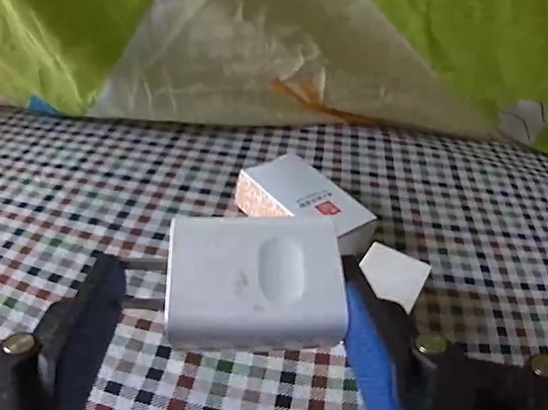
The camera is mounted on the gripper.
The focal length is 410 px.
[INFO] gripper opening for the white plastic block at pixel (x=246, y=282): 0.05 meters
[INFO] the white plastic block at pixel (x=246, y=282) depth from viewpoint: 0.10 meters
